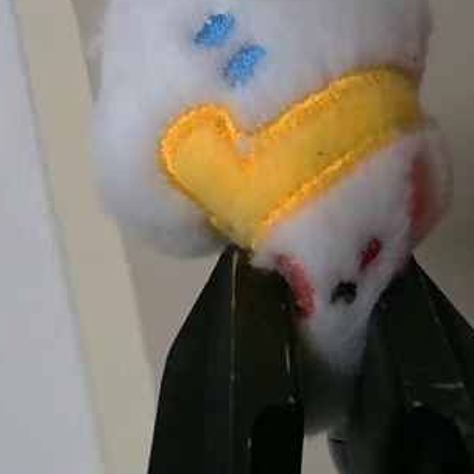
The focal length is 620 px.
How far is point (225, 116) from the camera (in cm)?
7.2
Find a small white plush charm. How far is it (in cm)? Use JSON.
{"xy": [262, 125], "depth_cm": 7.0}
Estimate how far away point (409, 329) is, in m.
0.07
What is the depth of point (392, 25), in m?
0.07
